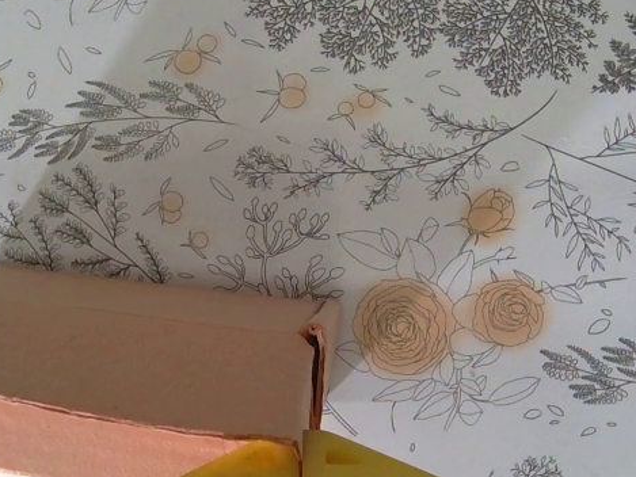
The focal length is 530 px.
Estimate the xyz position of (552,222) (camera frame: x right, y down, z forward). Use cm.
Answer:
(9.2, -0.6, 21.1)

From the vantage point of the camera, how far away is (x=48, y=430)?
0.110 metres

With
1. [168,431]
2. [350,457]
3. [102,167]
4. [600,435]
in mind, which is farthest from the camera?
[102,167]

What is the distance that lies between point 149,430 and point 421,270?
13.5 centimetres

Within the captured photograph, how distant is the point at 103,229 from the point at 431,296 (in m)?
0.139

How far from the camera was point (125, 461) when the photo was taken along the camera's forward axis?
0.108m

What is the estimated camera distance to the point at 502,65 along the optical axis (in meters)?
0.217

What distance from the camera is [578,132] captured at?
0.700ft

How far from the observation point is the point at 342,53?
0.222 m

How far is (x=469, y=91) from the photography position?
0.217m

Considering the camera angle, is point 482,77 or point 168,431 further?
point 482,77

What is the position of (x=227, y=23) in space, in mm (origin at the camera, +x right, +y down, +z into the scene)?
(-39, -91, 226)

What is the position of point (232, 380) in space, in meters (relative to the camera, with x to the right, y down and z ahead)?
(-0.020, 0.033, 0.120)

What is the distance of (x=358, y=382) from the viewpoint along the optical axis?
210 millimetres

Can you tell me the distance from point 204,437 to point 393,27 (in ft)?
0.595

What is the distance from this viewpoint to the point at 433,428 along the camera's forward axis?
207 millimetres

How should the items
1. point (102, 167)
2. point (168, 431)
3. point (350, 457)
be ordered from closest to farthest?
point (350, 457) < point (168, 431) < point (102, 167)

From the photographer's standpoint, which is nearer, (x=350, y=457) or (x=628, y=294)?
(x=350, y=457)

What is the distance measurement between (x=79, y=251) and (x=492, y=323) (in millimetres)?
173

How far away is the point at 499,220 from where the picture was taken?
212 millimetres

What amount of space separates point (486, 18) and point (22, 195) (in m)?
0.209

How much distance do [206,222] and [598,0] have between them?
18.0 centimetres

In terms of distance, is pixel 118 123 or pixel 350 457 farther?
pixel 118 123
